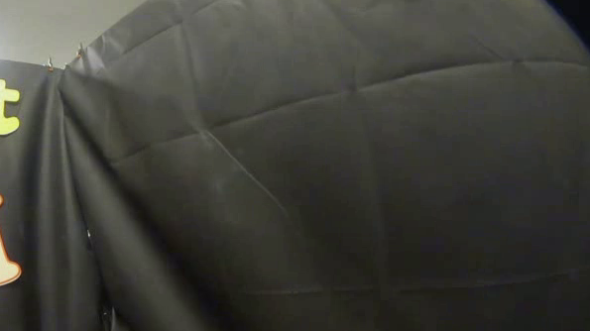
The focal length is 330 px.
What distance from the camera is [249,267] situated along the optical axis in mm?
573

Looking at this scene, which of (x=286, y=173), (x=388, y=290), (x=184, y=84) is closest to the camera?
(x=388, y=290)

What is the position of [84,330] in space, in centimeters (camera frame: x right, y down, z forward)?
(-58.1, 53.7, 64.1)

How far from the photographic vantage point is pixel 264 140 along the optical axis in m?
0.608

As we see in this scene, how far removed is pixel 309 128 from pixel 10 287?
2.873 ft

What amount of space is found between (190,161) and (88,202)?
1.390 feet

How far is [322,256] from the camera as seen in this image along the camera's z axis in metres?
0.535

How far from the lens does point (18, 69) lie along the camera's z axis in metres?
0.864

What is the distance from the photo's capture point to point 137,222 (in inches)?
28.23

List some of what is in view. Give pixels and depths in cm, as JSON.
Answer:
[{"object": "black cloth wall", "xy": [346, 169], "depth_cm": 54.6}]

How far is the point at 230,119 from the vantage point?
0.644 m

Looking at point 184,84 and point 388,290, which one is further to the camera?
point 184,84

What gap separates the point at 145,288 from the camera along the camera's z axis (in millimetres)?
666

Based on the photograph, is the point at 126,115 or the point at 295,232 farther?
the point at 126,115

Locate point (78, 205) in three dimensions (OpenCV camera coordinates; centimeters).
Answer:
(-67.3, 12.2, 82.0)

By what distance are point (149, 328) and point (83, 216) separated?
46.2 cm

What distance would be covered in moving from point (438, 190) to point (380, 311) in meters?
0.243

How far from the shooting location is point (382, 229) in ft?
1.666
